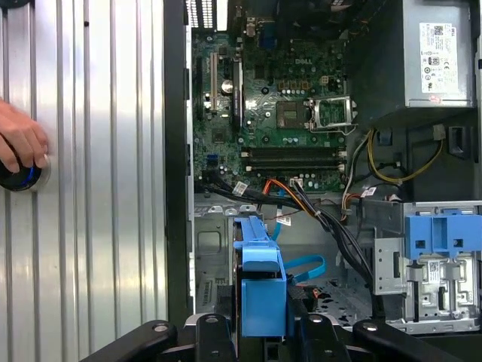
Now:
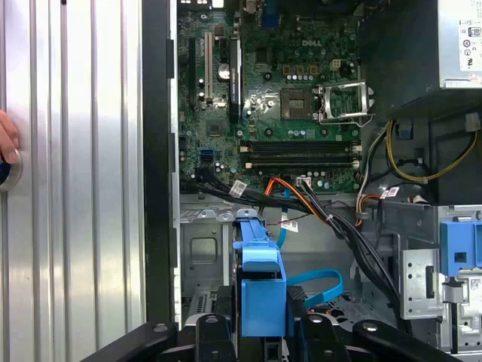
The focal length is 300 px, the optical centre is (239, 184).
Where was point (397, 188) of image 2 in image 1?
[374, 188]
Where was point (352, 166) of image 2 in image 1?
[338, 169]
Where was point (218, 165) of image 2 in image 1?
[222, 168]
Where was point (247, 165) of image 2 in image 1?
[247, 168]
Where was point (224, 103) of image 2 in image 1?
[227, 114]
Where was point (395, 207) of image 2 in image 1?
[373, 204]
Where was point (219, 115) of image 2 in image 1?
[223, 124]
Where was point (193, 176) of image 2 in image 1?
[200, 177]
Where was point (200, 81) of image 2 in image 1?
[207, 95]
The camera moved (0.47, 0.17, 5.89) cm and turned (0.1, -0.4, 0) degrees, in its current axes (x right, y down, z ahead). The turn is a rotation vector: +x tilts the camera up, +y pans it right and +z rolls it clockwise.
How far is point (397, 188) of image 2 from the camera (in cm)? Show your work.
Same point in image 1: (374, 188)
Lens distortion: small
Without the rotation = (374, 188) rotated by (-0.1, 0.4, 0) degrees = (377, 189)
Shift in x = 377 − 397 = -20 px
Pixels from centre = 377 − 239 = 138 px
Depth = (focal length × move right − pixels from centre × move ahead) / shift = (300 × 0.47 − 138 × 5.89) / (-20) = (141 − 812.82) / (-20) = -671.82 / (-20) = 33.6 cm
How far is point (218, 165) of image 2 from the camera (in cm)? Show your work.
Same point in image 1: (222, 168)
Lens distortion: small
Without the rotation = (222, 168) rotated by (-0.1, 0.4, 0) degrees = (224, 169)
Shift in x = 224 − 218 = 6 px, too small to triangulate
Depth by eye ≈ 39.1 cm
